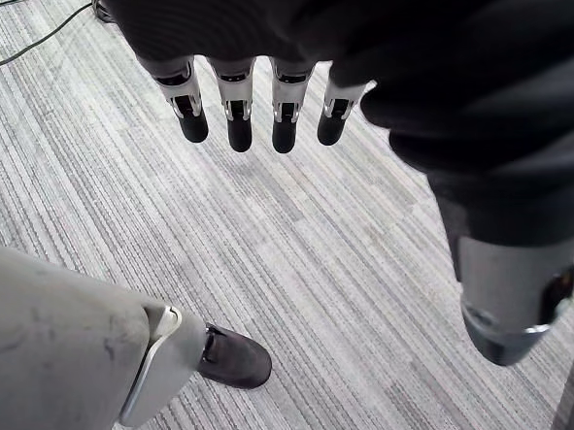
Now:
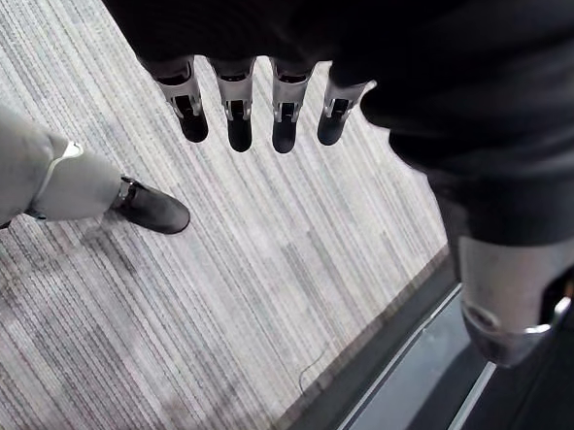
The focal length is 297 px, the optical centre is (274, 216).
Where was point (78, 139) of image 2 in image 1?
[150, 285]
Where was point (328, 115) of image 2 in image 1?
on the gripper
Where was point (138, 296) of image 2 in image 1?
out of view
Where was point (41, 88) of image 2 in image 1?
[117, 239]
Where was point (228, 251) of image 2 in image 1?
[322, 404]
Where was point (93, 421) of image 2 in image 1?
out of view
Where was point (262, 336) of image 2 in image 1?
out of view
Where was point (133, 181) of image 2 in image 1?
[209, 326]
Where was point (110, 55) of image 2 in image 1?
[181, 199]
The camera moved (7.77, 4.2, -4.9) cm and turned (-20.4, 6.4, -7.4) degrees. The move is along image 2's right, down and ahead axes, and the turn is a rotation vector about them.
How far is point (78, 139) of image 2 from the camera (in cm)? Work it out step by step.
Match in image 1: (150, 285)
Lens distortion: small
Corrected for the turn = (150, 285) rotated by (20.4, -6.4, 7.4) degrees = (109, 159)
Parallax in x = 109 - 78 = 31 px
Pixels from centre = 109 - 274 = -165 px
Depth = (focal length · move right - pixels from centre · move ahead) / parallax = (297 · 7.77 - (-165) · (-4.9)) / 31 = (2307.69 - 808.5) / 31 = 1499.19 / 31 = 48.4 cm
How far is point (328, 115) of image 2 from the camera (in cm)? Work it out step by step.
Match in image 1: it moves with the camera, so can't triangulate
Estimated depth ≈ 15.4 cm
